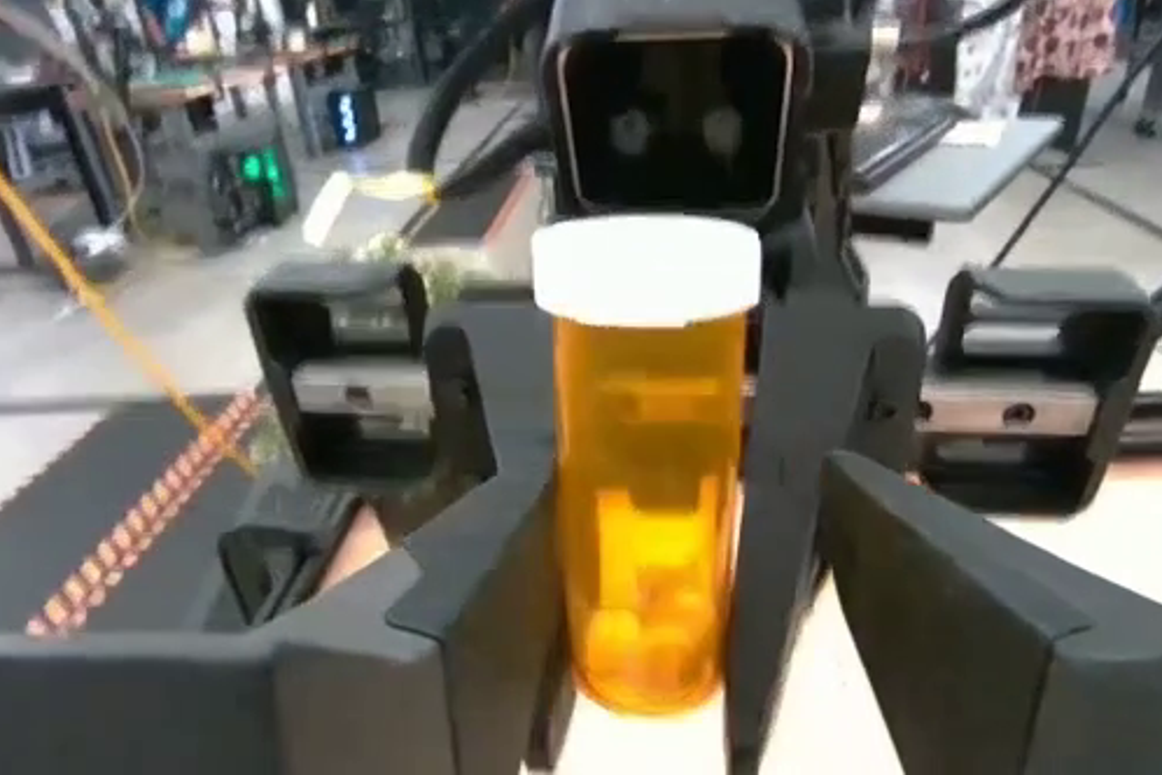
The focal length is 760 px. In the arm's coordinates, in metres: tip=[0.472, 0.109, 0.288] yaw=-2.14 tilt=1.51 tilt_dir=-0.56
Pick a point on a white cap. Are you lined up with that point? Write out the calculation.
White cap: pixel (633, 271)
Going straight down, the gripper lands at: (685, 495)
Offset right in the image ~ -0.005 m
Offset up in the image ~ -0.016 m, ignoring height (the point only appears above the landing spot because of the viewpoint)
Image right, in the arm's axes = (cos(yaw), sin(yaw)) = (cos(-2.14), sin(-2.14)) = (-0.539, -0.842)
Image up, in the arm's axes = (-sin(yaw), cos(yaw)) = (0.842, -0.539)
Move = offset right * image right + offset up * image up = -0.005 * (-0.539, -0.842) + (-0.016) * (0.842, -0.539) = (-0.011, 0.013) m
Goal = tip + move = (0.472, 0.109) + (-0.011, 0.013) = (0.461, 0.122) m
Length of the move = sqrt((-0.011)**2 + 0.013**2) = 0.017 m
Lined up (within 0.02 m)? 0.017 < 0.02, so yes
